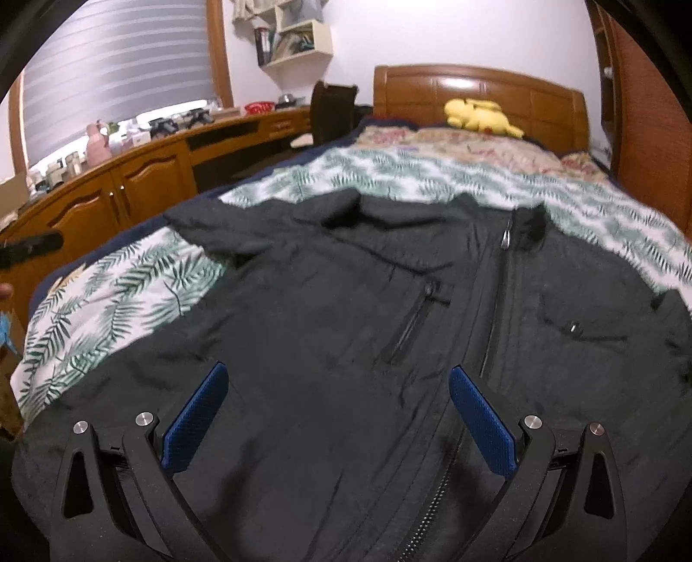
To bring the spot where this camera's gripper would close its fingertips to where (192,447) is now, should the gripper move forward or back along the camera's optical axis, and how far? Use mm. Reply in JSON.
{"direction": "back", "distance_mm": 60}

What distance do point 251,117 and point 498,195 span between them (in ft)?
4.439

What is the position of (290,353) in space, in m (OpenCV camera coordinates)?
(-0.034, 0.047, 0.182)

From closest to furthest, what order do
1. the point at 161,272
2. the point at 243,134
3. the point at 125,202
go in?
the point at 161,272
the point at 125,202
the point at 243,134

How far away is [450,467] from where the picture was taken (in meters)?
0.105

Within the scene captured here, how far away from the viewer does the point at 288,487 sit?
10.3cm

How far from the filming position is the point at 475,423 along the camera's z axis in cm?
8.1

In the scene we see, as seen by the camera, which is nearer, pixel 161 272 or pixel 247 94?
pixel 161 272

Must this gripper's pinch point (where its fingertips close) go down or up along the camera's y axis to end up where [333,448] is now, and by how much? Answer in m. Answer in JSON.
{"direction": "down", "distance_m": 0.050}

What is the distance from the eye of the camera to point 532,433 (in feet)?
0.184

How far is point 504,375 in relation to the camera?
0.501ft

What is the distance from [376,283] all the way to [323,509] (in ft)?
0.612

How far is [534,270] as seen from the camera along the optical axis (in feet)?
0.807

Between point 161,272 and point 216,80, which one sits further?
point 216,80

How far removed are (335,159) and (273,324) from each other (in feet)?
2.460

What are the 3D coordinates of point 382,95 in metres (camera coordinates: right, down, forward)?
(0.299, -1.285, 1.435)

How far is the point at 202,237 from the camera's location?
378 millimetres

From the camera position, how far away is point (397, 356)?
0.580ft

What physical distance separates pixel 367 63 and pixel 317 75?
1.385ft

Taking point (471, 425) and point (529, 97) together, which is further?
point (529, 97)

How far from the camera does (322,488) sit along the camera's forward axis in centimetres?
10.3

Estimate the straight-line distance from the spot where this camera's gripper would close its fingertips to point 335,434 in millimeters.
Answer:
45

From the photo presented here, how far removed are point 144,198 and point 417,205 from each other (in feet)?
3.481

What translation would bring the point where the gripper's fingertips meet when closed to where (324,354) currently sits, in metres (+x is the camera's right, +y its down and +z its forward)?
(-0.011, 0.010, 0.050)

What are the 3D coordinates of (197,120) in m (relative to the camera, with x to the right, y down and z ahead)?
(-0.787, -0.931, 1.119)

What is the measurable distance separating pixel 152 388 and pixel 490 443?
21.3 centimetres

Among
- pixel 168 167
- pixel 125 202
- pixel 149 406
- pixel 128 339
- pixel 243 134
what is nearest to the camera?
pixel 149 406
